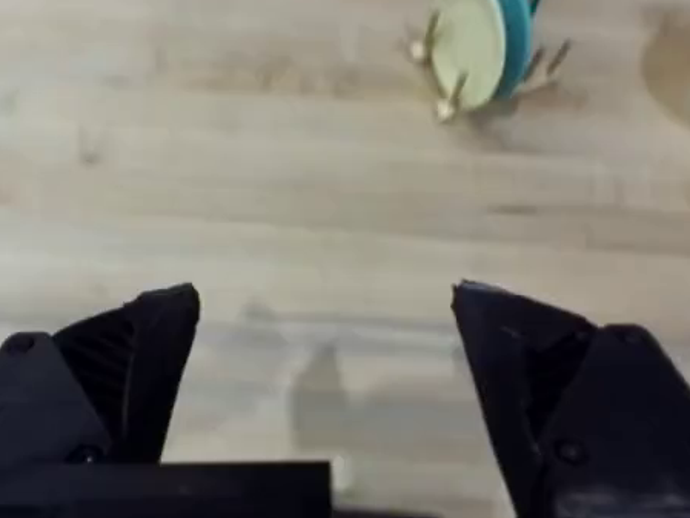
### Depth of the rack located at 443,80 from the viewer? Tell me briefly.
Maybe 0.548 meters.

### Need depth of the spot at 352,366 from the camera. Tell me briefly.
0.496 meters from the camera.

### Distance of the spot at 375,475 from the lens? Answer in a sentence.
I'd say 0.479 meters.

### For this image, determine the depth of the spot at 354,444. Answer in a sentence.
It's about 0.483 meters away.

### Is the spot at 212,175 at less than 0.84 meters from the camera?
Yes.

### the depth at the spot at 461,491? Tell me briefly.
Somewhere near 0.480 meters.

